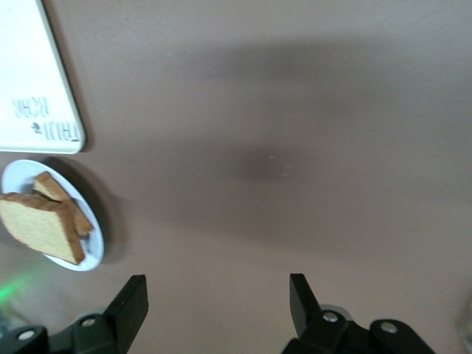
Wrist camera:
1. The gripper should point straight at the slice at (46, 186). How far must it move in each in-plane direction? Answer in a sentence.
Relative to where the gripper currently aims, the slice at (46, 186) lies 274 millimeters to the left and 17 millimeters up.
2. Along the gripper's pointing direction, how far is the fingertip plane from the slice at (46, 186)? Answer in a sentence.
The slice at (46, 186) lies ahead of the gripper tips, along the gripper axis, by 268 millimeters.
